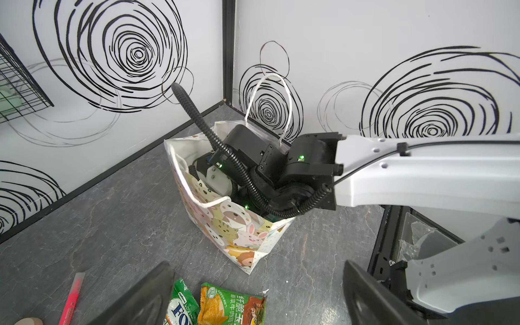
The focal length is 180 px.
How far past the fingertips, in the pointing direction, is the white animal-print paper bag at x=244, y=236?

14.2 cm.

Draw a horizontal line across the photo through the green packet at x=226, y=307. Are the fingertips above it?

Yes.

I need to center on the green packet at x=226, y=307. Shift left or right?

Hmm, left.

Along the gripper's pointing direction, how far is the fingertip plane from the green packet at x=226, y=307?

Approximately 13.7 cm.

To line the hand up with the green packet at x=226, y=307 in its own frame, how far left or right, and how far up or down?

The in-plane displacement from the gripper axis to the green packet at x=226, y=307 amounts to 6.2 cm to the left and 30.7 cm down.

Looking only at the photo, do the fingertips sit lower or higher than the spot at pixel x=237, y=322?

The fingertips are higher in the photo.

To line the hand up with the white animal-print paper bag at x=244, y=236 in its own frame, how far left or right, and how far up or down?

Shift 2.1 cm to the left and 13.2 cm down.

